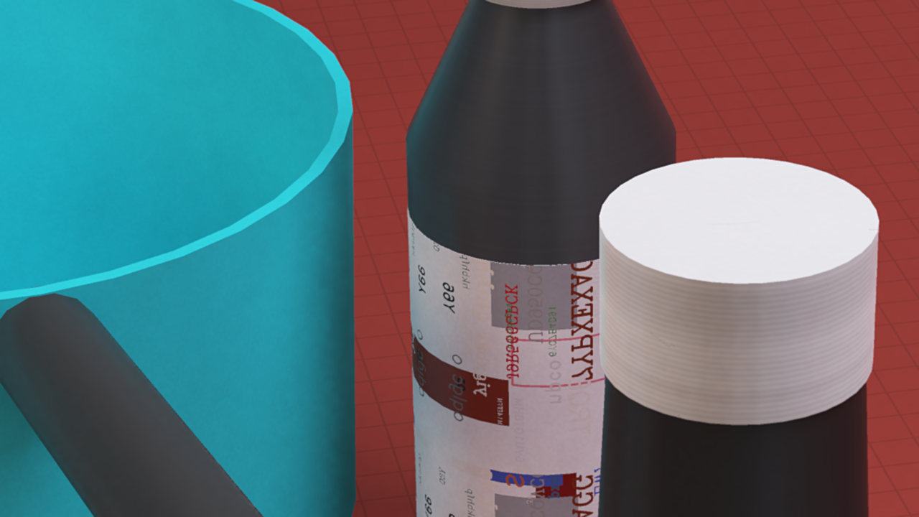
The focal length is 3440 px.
The camera sees the spot at (594, 276) at a depth of 666 millimetres.
Along the camera's viewing axis, the spot at (227, 454) is 691 millimetres out.
The camera is separated from the spot at (588, 418) by 681 millimetres.
Of the spot at (240, 138) and the spot at (602, 284), the more remote from the camera is the spot at (240, 138).
The spot at (647, 343) has a depth from the camera of 365 millimetres.
The scene depth at the spot at (388, 498) is 763 millimetres.
